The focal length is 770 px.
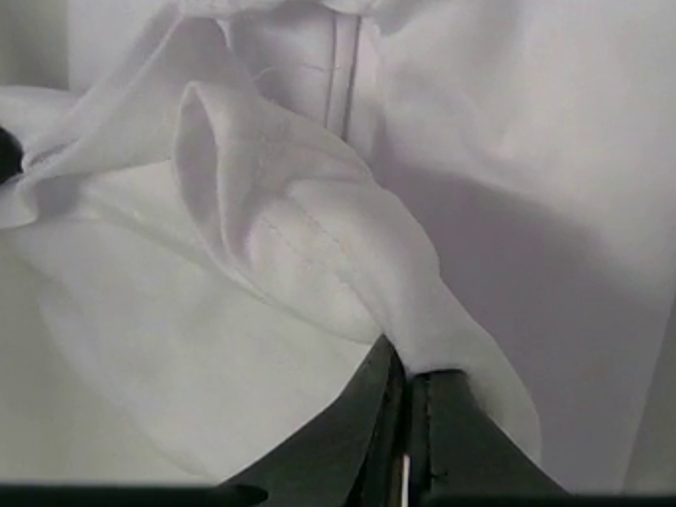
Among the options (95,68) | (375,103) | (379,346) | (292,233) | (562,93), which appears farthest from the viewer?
(95,68)

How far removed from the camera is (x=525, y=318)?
0.671 ft

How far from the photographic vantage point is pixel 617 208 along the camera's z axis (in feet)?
0.593

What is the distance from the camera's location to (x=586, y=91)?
179 millimetres

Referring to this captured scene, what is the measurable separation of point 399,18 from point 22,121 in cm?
11.6

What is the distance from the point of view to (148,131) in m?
0.211

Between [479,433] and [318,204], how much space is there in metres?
0.076

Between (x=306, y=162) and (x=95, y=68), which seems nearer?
(x=306, y=162)

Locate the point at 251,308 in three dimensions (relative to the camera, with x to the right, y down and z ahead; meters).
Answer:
(-0.025, 0.016, 0.232)

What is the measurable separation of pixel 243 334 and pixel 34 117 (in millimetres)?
85

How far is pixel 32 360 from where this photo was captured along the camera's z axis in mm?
377

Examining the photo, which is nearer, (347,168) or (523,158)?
(347,168)

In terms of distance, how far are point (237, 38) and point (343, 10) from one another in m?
0.034

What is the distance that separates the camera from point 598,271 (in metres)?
0.188

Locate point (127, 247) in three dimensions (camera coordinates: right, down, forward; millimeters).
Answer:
(-64, -2, 248)

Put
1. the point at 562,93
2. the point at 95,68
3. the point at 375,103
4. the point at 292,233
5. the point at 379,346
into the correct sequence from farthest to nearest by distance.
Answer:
the point at 95,68, the point at 375,103, the point at 562,93, the point at 292,233, the point at 379,346

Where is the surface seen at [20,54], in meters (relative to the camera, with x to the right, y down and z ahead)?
(-0.123, -0.078, 0.323)

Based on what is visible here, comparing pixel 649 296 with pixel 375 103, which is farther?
pixel 375 103

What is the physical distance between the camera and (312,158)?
172mm

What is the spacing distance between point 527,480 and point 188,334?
0.626ft

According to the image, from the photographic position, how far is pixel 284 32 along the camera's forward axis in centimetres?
21.1

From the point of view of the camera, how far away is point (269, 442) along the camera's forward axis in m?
0.251

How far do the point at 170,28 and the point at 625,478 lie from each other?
16.6 cm
